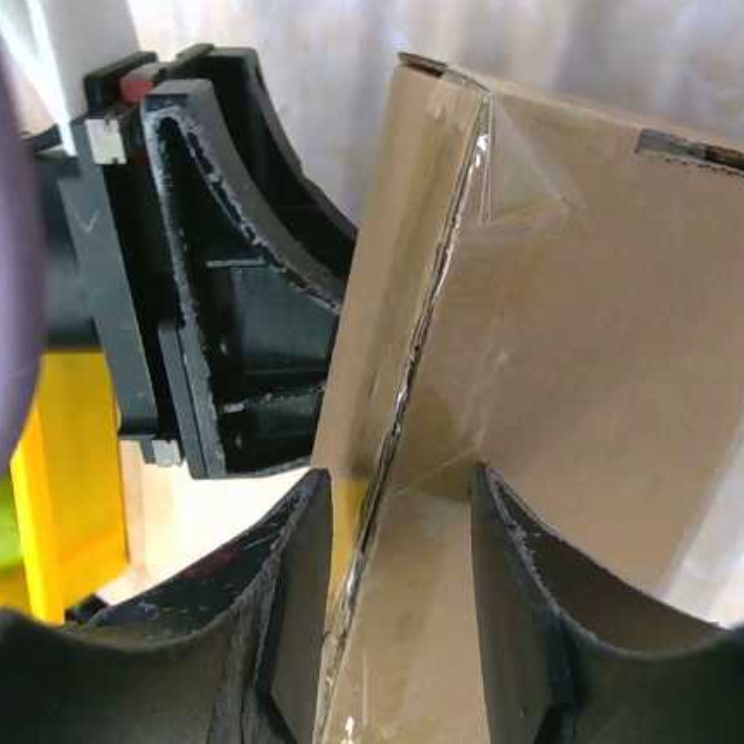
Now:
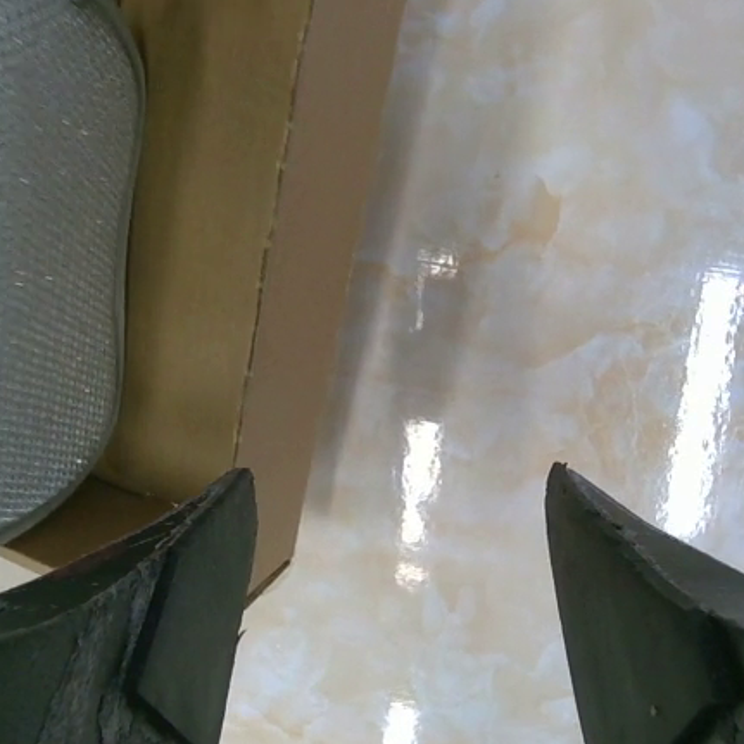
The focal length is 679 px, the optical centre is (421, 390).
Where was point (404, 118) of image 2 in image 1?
hidden
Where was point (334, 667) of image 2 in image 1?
hidden
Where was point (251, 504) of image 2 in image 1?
on the gripper
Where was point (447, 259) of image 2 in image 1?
hidden
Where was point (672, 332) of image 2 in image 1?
out of view
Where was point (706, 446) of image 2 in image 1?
out of view
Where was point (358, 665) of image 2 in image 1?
hidden
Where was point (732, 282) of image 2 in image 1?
out of view
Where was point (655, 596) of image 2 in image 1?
on the gripper
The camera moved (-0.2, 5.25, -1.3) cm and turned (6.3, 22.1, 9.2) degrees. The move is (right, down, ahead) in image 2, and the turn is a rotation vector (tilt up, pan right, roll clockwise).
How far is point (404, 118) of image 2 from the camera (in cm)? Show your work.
Match in image 1: hidden, so can't triangulate
Depth by eye ≈ 22.2 cm
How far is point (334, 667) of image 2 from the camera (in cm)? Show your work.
Match in image 1: hidden, so can't triangulate
Depth by eye ≈ 26.8 cm
